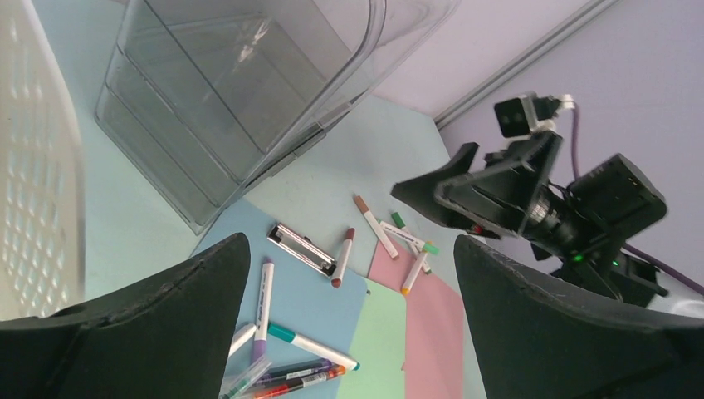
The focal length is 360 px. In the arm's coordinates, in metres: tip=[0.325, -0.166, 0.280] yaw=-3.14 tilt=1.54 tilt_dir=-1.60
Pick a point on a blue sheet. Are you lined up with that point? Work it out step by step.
Blue sheet: at (316, 309)
Where the gripper would land if lowered vertically: (162, 362)
Offset right in the image ≈ 0.155 m
Offset up in the image ≈ 0.082 m
Image right, in the arm's axes = (cos(yaw), sin(yaw)) = (cos(-3.14), sin(-3.14)) = (-1.000, -0.002)
Image up, in the arm's axes = (-sin(yaw), cos(yaw)) = (0.002, -1.000)
Move = offset right × image right + offset up × image up = 0.155 × (-1.000, -0.002) + 0.082 × (0.002, -1.000) = (-0.155, -0.082) m
New position = tip + move = (0.325, -0.166) + (-0.155, -0.082) = (0.170, -0.248) m
Length of the move = √((-0.155)² + (-0.082)²) = 0.175 m
Lined up (within 0.02 m)? 0.175 ≥ 0.02, so no
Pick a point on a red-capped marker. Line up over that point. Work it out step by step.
Red-capped marker: at (338, 273)
Where the gripper would land if lowered vertically: (162, 362)
Offset right in the image ≈ 0.170 m
Offset up in the image ≈ 0.126 m
Image right, in the arm's axes = (cos(yaw), sin(yaw)) = (cos(-3.14), sin(-3.14)) = (-1.000, -0.002)
Image up, in the arm's axes = (-sin(yaw), cos(yaw)) = (0.002, -1.000)
Move = offset right × image right + offset up × image up = 0.170 × (-1.000, -0.002) + 0.126 × (0.002, -1.000) = (-0.170, -0.126) m
New position = tip + move = (0.325, -0.166) + (-0.170, -0.126) = (0.155, -0.292) m
Length of the move = √((-0.170)² + (-0.126)²) = 0.212 m
Lined up already (within 0.02 m)? 0.212 ≥ 0.02, so no
